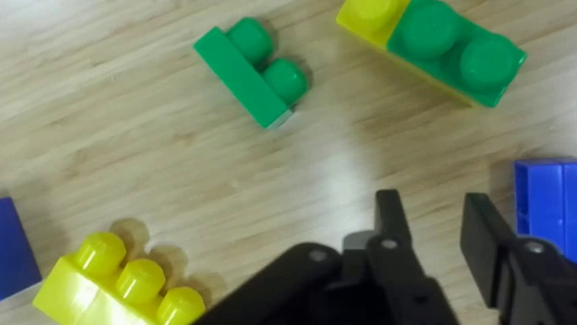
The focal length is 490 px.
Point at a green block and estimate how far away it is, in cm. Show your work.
Position in the image: (458, 48)
Edges: (401, 18), (510, 81)
Size in pixels = √((510 - 401)² + (81 - 18)²) = 126 px
Real size ≈ 5.9 cm
Distance = focal length × real size / size in pixels = 490 × 5.9 / 126 = 22.9 cm
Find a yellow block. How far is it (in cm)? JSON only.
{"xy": [369, 5], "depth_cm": 24.7}
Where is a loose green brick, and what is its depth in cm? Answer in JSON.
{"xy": [242, 75], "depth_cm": 28.2}
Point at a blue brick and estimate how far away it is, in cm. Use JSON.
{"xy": [557, 202], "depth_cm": 27.4}
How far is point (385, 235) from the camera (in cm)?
13.1
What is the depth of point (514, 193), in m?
0.299
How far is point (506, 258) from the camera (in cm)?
13.5
